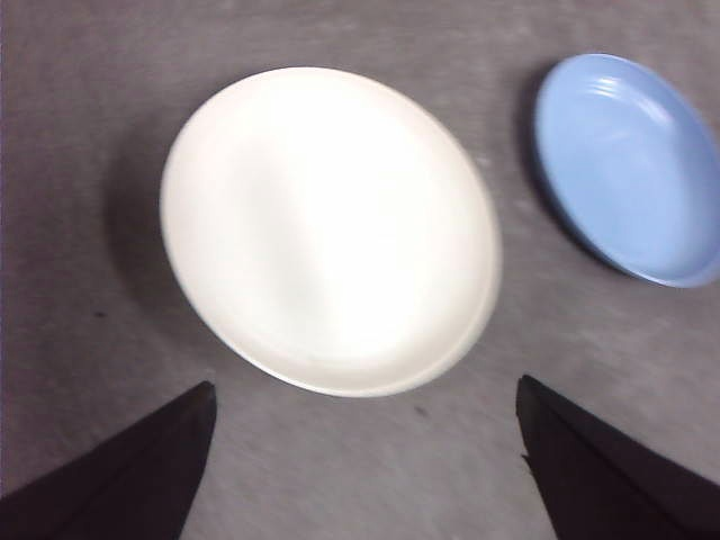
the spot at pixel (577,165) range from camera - 406mm
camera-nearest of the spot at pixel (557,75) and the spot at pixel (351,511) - the spot at pixel (351,511)
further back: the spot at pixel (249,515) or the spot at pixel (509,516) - the spot at pixel (509,516)
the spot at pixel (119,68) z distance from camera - 298mm
